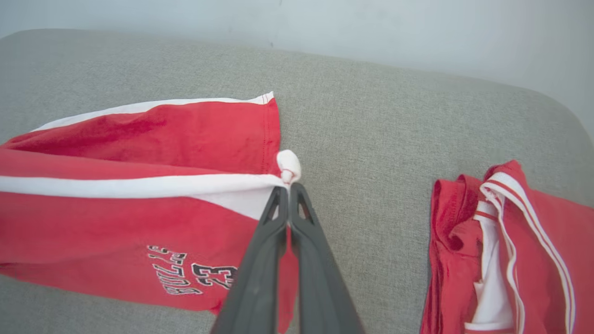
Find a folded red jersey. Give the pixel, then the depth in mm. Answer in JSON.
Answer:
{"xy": [511, 259], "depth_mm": 166}

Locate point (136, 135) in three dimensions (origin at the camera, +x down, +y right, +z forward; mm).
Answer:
(-54, -179, 250)

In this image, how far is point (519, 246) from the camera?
173 mm

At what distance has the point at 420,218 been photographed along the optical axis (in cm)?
21.4

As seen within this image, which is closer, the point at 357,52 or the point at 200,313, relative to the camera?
the point at 200,313

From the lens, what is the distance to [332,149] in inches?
9.75

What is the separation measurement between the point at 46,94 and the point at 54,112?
0.158ft

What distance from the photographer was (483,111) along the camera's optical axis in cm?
28.3

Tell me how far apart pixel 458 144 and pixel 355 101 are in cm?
12.8

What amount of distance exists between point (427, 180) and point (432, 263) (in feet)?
0.277

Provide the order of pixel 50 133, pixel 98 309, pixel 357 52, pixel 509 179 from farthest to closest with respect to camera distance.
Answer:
1. pixel 357 52
2. pixel 50 133
3. pixel 98 309
4. pixel 509 179

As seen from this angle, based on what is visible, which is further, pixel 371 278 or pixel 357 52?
pixel 357 52

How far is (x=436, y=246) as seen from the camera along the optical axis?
7.59 inches

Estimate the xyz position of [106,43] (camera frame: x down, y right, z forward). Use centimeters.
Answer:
(-22.4, -30.3, 34.7)

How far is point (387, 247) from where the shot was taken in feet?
0.667

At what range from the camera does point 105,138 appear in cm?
24.7

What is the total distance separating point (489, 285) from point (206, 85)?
362 millimetres

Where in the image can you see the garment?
[139, 223]

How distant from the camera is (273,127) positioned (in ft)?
0.836
